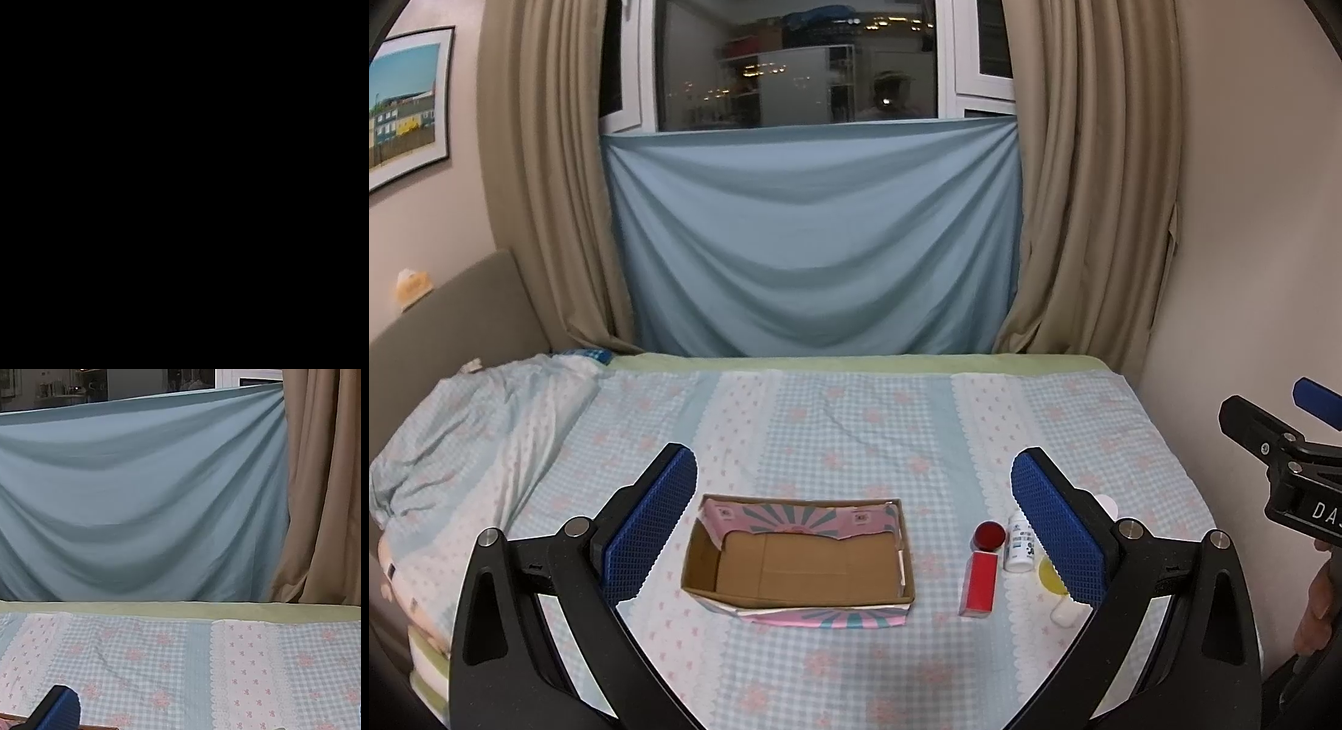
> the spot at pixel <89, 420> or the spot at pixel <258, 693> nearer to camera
the spot at pixel <258, 693>
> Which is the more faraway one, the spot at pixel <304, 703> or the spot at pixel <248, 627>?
the spot at pixel <248, 627>
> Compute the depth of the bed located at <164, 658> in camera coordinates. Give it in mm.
759 mm
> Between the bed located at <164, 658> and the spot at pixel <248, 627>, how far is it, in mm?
234 mm
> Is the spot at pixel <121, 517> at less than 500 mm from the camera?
nope
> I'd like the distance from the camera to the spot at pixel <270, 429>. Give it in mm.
962 mm
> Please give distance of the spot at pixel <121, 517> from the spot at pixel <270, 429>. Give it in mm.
560 mm
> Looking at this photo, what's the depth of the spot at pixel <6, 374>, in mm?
1002 mm
